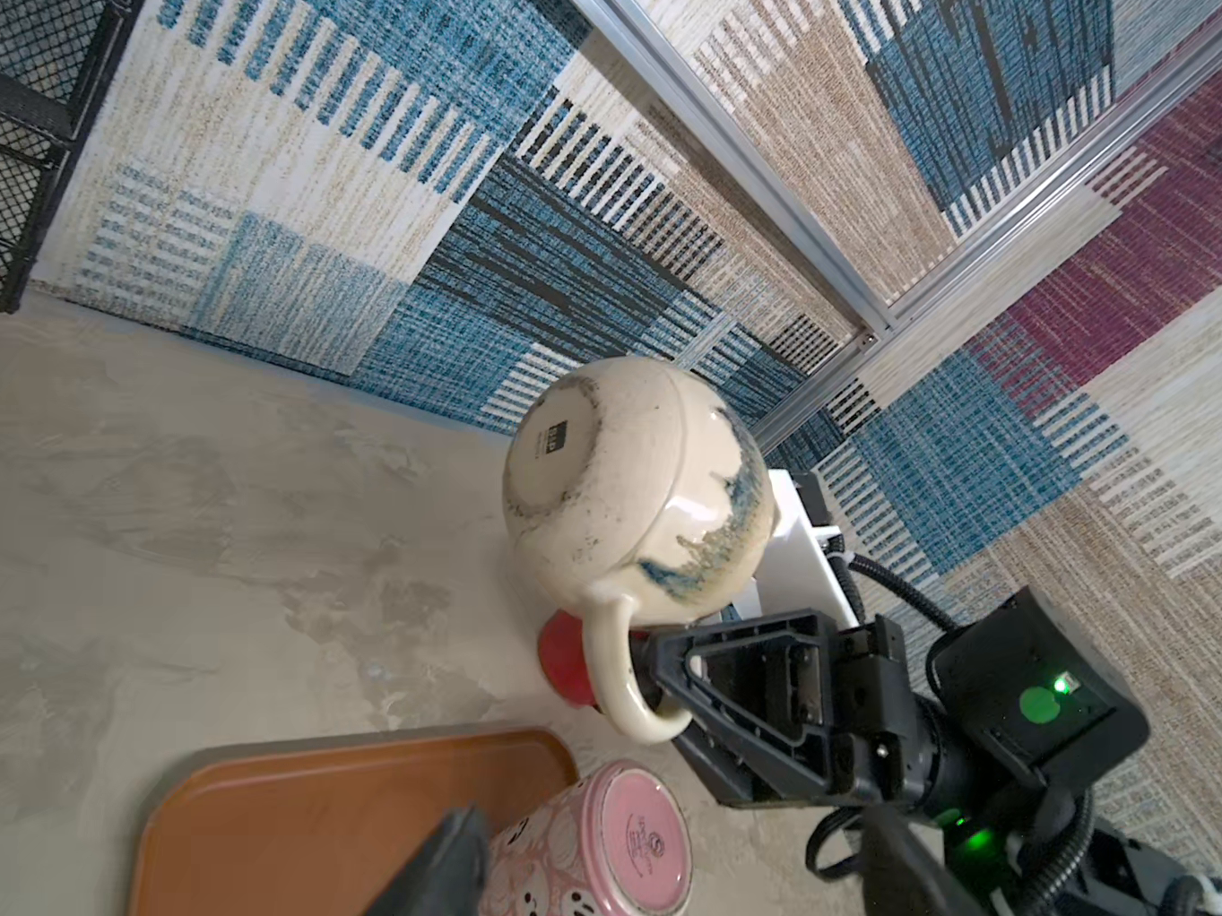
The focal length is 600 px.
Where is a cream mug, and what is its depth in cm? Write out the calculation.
Pixel: (638, 490)
Opposite edges: (549, 594), (767, 475)
Span in pixels = sqrt((767 - 549)**2 + (594 - 475)**2) = 248 px
Real span ~ 8.5 cm
Depth = focal length * real span / span in pixels = 600 * 8.5 / 248 = 20.6 cm
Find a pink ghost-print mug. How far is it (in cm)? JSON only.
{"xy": [585, 897], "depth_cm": 30.7}
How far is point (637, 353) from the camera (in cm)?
71.8
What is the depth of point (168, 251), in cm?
43.8
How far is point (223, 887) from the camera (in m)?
0.290
